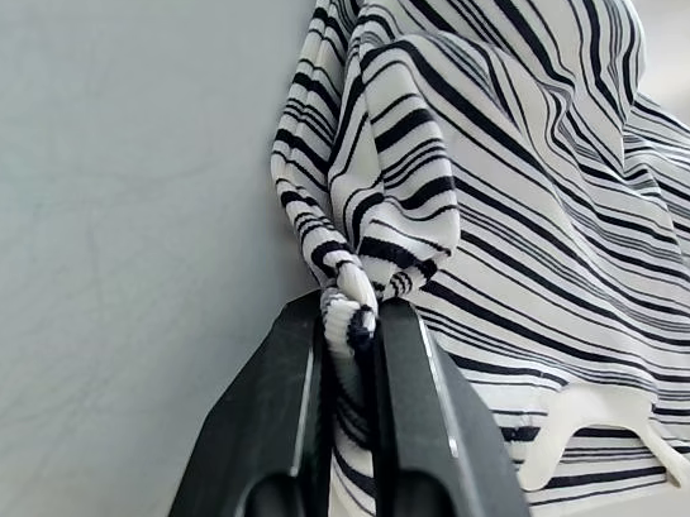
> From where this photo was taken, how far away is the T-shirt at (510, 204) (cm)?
Around 13.6 cm.
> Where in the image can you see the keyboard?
I can't see the keyboard here.
